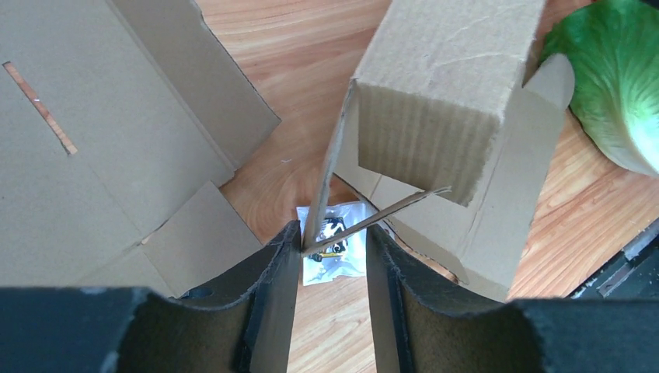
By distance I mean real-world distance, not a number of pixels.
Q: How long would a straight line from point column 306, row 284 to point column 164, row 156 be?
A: 12 cm
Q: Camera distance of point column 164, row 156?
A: 20 cm
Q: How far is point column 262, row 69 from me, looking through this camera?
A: 23 cm
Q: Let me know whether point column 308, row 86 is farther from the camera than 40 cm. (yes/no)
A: no
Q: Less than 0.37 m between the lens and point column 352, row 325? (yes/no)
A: yes
